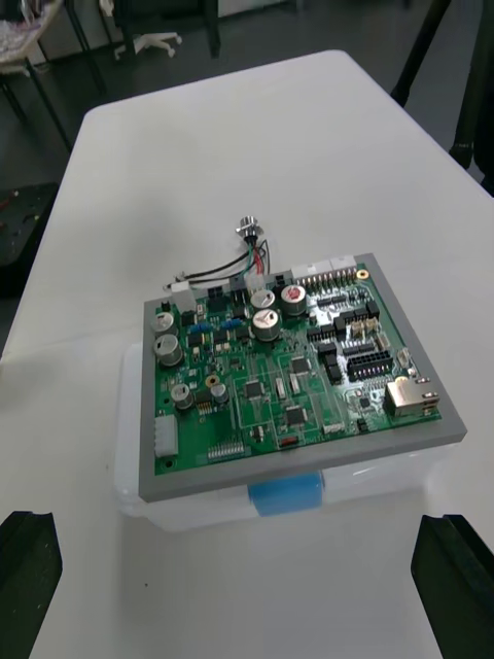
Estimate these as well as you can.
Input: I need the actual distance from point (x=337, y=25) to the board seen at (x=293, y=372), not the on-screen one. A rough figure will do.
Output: 4668 mm
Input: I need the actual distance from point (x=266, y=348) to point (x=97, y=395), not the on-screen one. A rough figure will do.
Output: 263 mm
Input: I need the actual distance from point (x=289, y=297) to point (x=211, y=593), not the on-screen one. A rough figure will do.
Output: 249 mm
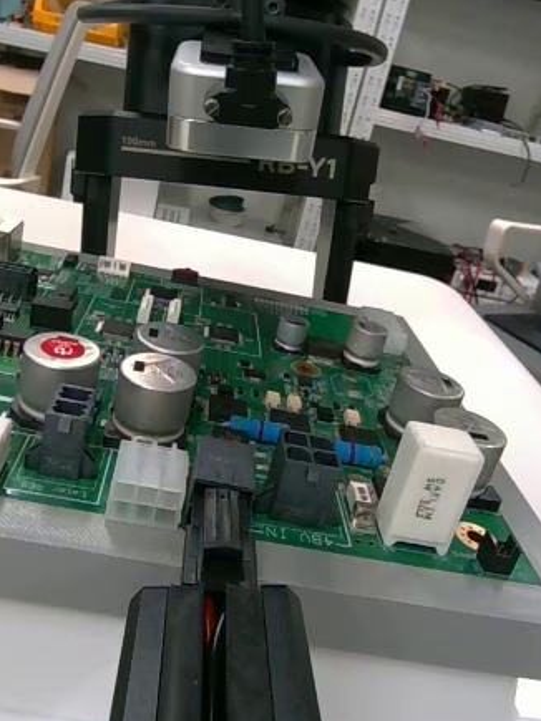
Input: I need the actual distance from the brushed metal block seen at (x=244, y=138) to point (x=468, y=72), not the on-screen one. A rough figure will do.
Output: 2970 mm
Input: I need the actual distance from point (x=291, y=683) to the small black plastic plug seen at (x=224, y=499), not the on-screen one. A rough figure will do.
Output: 40 mm
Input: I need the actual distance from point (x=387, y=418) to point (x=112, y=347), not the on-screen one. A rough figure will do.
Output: 84 mm
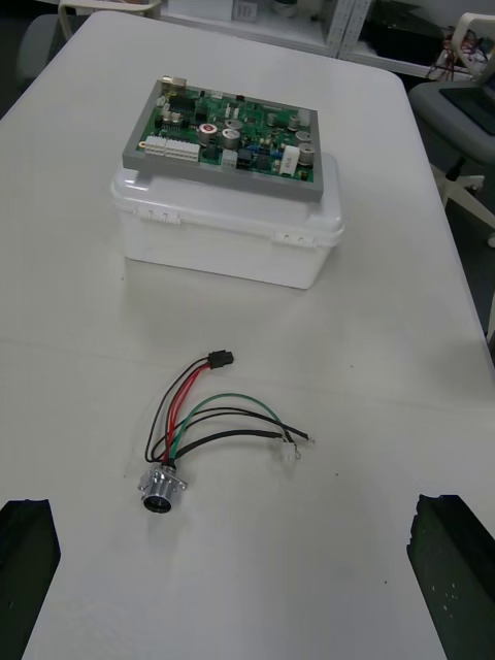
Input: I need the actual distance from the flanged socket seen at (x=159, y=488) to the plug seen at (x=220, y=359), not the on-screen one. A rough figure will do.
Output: 144 mm
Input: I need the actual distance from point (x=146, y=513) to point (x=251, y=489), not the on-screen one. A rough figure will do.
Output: 93 mm
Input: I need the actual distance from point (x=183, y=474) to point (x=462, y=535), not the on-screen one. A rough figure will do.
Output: 309 mm
